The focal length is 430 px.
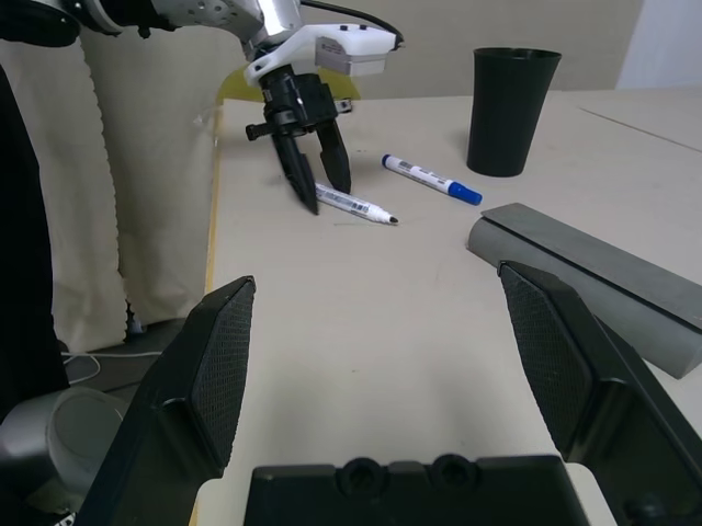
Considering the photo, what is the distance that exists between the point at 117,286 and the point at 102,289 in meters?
0.038

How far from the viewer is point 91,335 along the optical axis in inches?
47.40

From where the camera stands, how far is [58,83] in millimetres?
826

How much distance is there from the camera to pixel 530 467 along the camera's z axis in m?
0.067

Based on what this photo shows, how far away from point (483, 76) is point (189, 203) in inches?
37.86

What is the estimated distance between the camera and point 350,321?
0.242 meters

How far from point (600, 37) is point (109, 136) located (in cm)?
133.7

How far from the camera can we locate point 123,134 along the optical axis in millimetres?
1008

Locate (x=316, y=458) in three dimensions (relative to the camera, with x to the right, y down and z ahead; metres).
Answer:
(-0.012, 0.080, 0.174)

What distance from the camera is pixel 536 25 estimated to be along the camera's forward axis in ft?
3.728

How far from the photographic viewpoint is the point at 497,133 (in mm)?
391

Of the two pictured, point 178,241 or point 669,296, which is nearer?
point 669,296

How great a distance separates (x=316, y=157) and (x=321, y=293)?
23.0cm

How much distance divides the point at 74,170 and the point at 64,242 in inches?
7.49

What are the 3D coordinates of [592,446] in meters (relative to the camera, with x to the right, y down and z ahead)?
(0.049, 0.037, 0.085)

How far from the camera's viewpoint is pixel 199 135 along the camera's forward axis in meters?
1.071

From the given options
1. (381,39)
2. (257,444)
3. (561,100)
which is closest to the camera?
(257,444)

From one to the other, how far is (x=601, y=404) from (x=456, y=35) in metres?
1.199

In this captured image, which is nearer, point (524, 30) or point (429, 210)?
point (429, 210)

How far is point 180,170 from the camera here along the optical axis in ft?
3.641

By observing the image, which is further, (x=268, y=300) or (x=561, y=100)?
(x=561, y=100)

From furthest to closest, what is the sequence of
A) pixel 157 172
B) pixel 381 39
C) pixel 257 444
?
pixel 157 172 → pixel 381 39 → pixel 257 444

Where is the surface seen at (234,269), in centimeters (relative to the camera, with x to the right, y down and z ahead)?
(-7.2, 0.4, 27.8)
